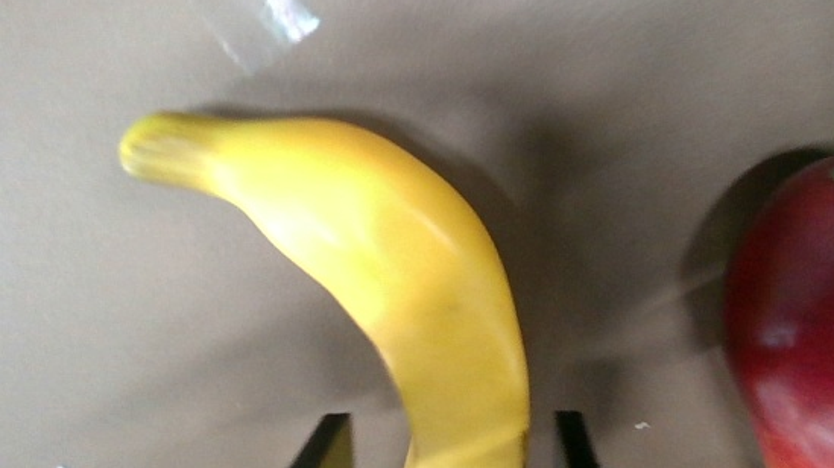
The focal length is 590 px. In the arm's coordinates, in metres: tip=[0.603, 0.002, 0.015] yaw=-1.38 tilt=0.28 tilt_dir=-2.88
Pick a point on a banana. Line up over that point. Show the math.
Banana: pixel (353, 208)
Going straight down, the gripper lands at: (453, 441)
Error right in the picture ≈ -0.018 m
Error up in the picture ≈ 0.074 m
Picture right, in the arm's axes = (cos(yaw), sin(yaw)) = (cos(-1.38), sin(-1.38)) = (0.190, -0.982)
Picture up, in the arm's axes = (-sin(yaw), cos(yaw)) = (0.982, 0.190)
Move = error right × picture right + error up × picture up = -0.018 × (0.190, -0.982) + 0.074 × (0.982, 0.190) = (0.069, 0.032) m
Target = tip + move = (0.603, 0.002) + (0.069, 0.032) = (0.672, 0.034) m
Distance to move = √(0.069² + 0.032²) = 0.076 m
Lined up to begin with (within 0.02 m)? 0.076 ≥ 0.02, so no
